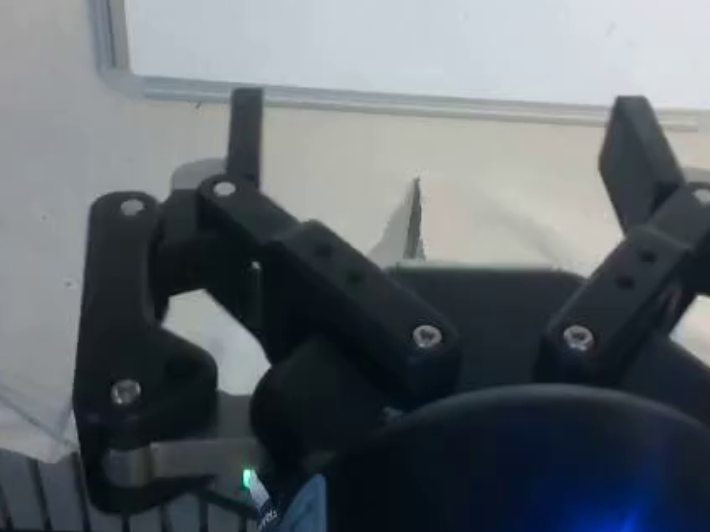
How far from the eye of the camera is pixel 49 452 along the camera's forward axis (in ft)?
3.115

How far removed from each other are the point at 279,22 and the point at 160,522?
654 millimetres

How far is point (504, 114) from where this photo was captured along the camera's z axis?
2.173 ft

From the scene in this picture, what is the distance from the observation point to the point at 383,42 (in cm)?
62.2

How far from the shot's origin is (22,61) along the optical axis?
25.05 inches

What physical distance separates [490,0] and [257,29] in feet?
0.457

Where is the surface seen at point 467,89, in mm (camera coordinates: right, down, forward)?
(71, -112, 648)

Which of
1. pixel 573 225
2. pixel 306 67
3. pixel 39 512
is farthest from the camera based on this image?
pixel 39 512

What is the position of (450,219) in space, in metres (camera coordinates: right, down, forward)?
(0.067, -0.033, 0.716)

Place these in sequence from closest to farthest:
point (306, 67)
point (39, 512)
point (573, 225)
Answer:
point (306, 67)
point (573, 225)
point (39, 512)

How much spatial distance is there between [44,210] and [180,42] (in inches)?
7.47

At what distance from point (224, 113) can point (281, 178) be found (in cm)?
6.5

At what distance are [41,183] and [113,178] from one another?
52mm

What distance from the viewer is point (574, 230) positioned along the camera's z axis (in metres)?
0.741

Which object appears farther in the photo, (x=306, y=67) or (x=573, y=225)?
(x=573, y=225)

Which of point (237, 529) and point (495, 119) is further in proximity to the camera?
point (237, 529)

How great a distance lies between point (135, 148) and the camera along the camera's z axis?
69.1 cm

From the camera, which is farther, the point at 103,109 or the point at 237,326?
the point at 237,326

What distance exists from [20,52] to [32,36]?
0.054 feet

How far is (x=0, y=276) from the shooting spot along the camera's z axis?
786 millimetres

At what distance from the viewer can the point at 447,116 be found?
664 mm

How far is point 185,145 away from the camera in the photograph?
27.10 inches

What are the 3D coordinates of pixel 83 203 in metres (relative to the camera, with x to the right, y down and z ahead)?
(-0.196, -0.045, 0.729)
